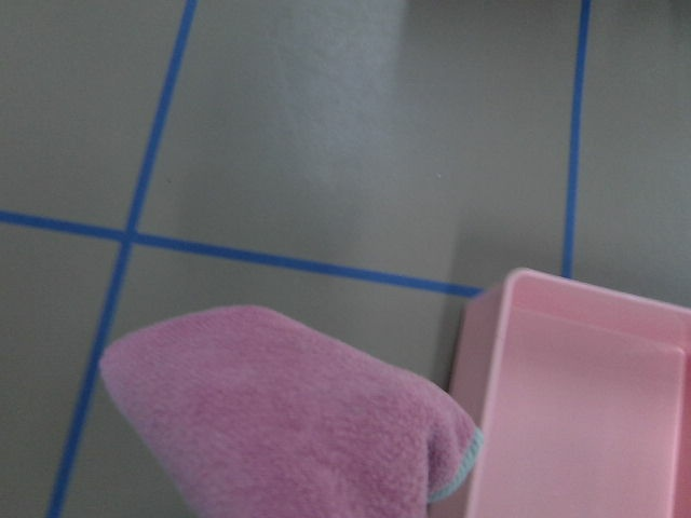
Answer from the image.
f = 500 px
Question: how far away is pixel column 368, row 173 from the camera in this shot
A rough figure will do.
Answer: 19 inches.

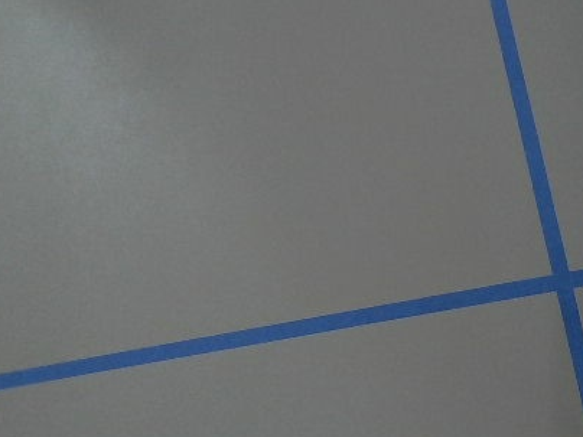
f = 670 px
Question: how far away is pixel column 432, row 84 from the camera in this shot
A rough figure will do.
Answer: 17 inches.

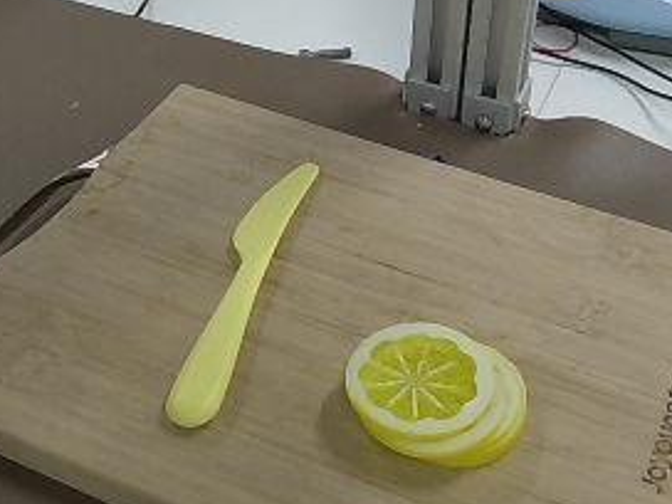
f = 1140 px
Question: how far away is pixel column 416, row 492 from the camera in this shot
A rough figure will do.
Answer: 18 inches.

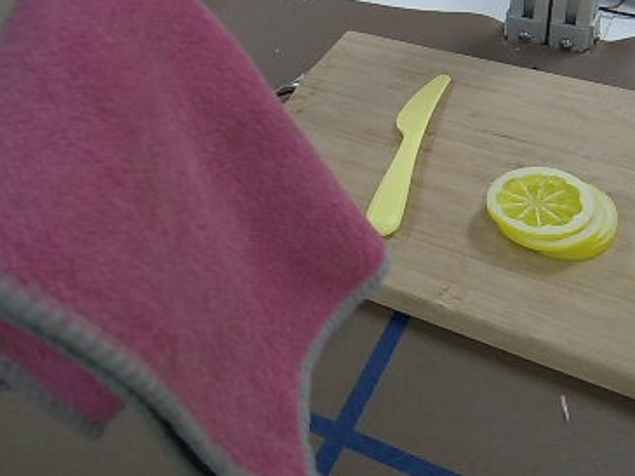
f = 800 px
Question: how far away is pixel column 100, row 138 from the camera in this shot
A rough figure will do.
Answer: 9 inches.

